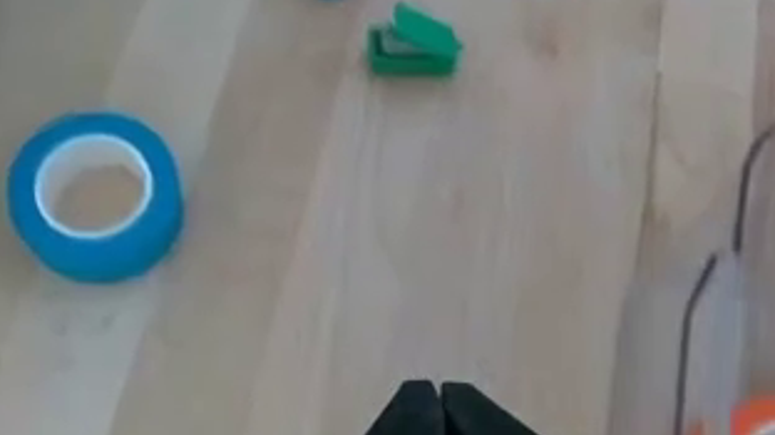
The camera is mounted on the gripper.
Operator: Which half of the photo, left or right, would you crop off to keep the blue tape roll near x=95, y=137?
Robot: right
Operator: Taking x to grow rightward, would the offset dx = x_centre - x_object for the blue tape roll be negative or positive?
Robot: positive
